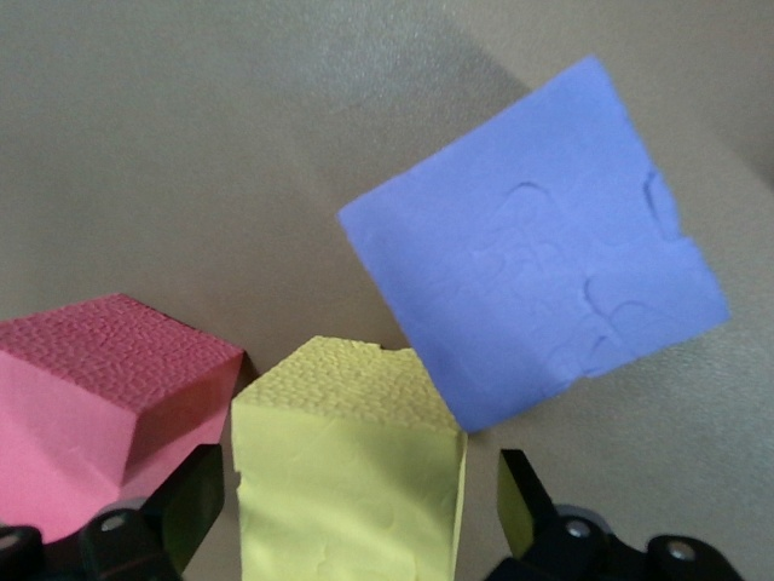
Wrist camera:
1. Which border of the frame, right or left, lies furthest from the purple-ish block at (527,257)?
left
2. After img = np.fliplr(img), which side of the pink block at (114,387) is the purple-ish block at (527,257) on, right or left?
left
3. If a line-scan sensor read this frame column by column starting from the left edge, which would it capture first, the pink block at (114,387) or the yellow block at (351,444)?
the pink block
